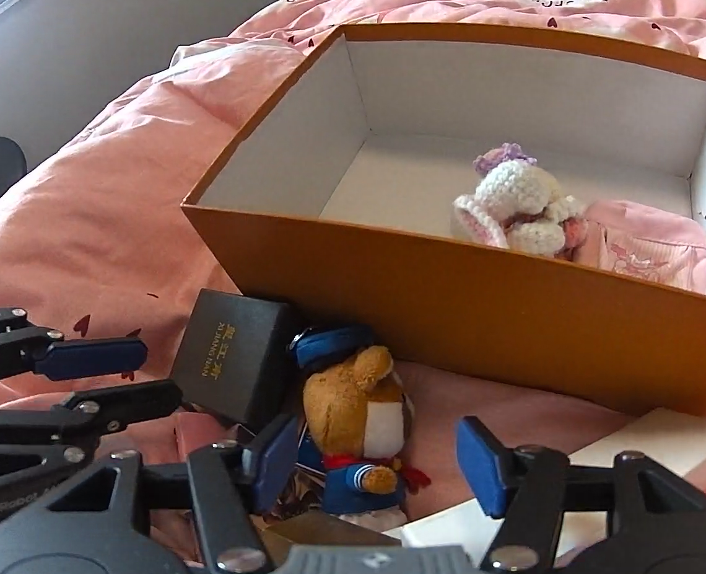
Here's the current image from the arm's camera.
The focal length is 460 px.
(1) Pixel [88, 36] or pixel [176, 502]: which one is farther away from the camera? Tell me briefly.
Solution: That's pixel [88, 36].
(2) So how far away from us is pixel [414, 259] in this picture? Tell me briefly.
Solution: About 19.3 centimeters from the camera.
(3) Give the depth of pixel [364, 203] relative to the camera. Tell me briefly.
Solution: Its depth is about 36.9 centimeters.
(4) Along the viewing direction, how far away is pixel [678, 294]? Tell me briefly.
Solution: That's 13.9 centimeters.
